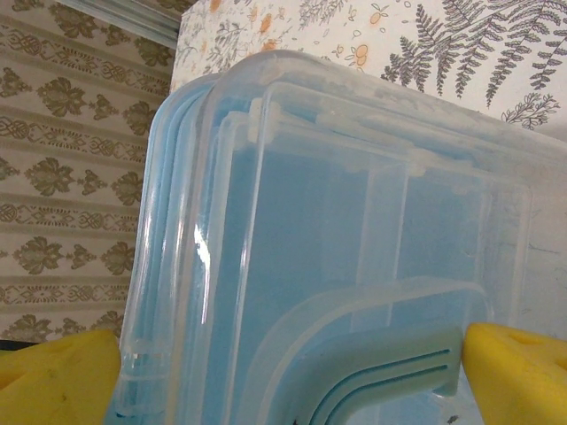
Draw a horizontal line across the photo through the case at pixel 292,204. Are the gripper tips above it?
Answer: no
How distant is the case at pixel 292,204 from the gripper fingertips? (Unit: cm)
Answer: 3.8 cm
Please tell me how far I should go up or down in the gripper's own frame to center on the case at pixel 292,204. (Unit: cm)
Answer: 3.6 cm up
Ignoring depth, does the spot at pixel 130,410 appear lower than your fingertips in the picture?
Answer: yes
